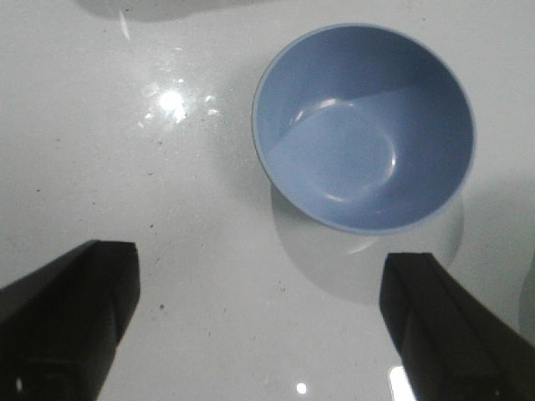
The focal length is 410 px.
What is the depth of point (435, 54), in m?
0.262
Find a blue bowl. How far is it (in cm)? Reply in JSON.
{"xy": [363, 127], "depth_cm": 29.9}
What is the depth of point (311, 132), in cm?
30.3
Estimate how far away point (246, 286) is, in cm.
26.9
